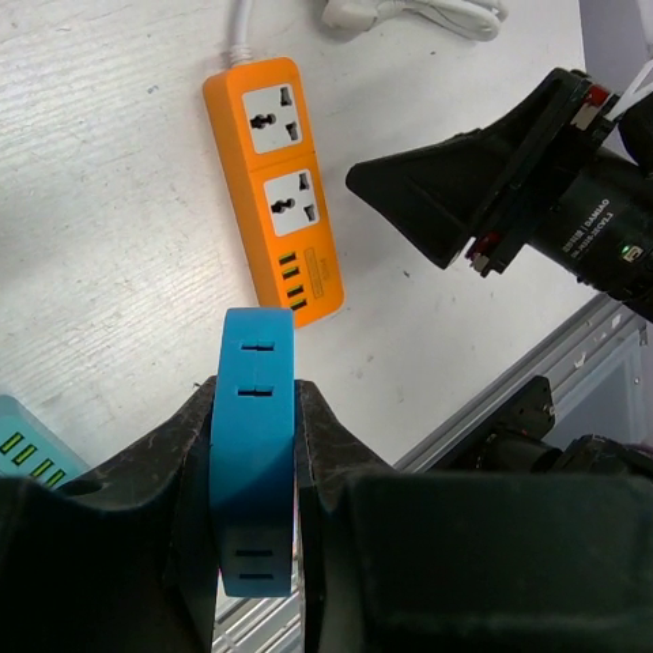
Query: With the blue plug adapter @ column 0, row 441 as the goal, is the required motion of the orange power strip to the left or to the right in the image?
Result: left
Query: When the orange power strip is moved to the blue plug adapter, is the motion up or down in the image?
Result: down
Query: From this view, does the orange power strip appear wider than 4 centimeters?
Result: yes
